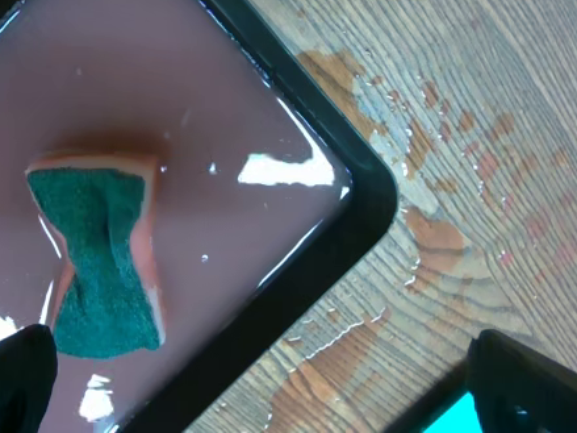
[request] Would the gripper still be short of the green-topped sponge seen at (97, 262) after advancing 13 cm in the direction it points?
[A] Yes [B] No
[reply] [B] No
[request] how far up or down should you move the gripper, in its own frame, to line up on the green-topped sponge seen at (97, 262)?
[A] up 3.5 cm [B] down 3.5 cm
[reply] [B] down 3.5 cm
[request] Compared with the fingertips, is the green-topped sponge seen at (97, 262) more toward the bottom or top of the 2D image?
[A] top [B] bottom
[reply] [A] top
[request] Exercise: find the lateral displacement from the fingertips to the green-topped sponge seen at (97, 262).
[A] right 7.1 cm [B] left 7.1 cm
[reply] [B] left 7.1 cm
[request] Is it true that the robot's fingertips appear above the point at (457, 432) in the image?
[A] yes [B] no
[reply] [A] yes
